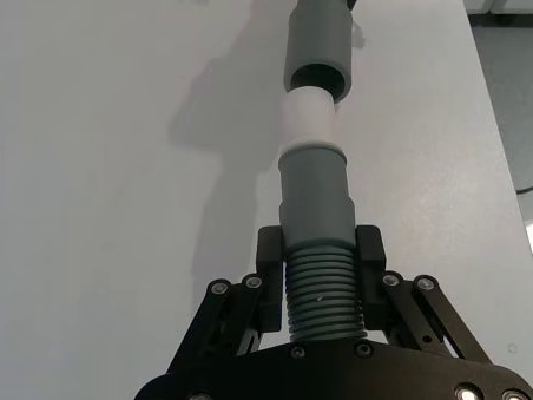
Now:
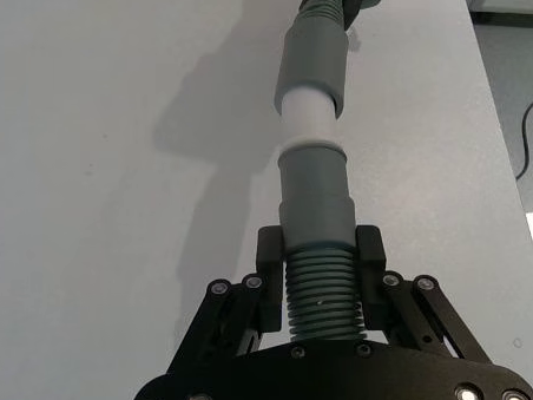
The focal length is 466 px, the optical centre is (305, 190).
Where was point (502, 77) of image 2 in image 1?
[526, 79]
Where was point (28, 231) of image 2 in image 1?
[32, 237]
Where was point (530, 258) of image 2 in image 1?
[528, 261]
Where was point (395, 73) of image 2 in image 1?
[392, 77]
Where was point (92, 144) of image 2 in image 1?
[94, 153]
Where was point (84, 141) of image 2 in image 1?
[86, 150]
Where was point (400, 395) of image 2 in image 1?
on the gripper
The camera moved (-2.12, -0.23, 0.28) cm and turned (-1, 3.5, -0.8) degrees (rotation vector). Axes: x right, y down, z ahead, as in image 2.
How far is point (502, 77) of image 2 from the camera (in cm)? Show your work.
Same point in image 1: (526, 79)
Lens distortion: small
Corrected for the turn = (526, 79) rotated by (1, -3.5, 0.8) degrees = (494, 76)
Parallax in x = 494 − 502 = -8 px, too small to triangulate
Estimated depth ≈ 136.6 cm
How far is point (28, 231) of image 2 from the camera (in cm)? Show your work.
Same point in image 1: (32, 237)
Lens distortion: small
Corrected for the turn = (32, 237) rotated by (1, -3.5, 0.8) degrees = (-8, 226)
Parallax in x = -8 − 28 = -36 px
Pixels from centre = -8 − 305 = -313 px
Depth = (focal length × move right − pixels from centre × move ahead) ÷ parallax = (466 × (-2.12) − (-313) × 0.28) ÷ (-36) = (-987.92 − (-87.64)) ÷ (-36) = -900.28 ÷ (-36) = 25.0 cm
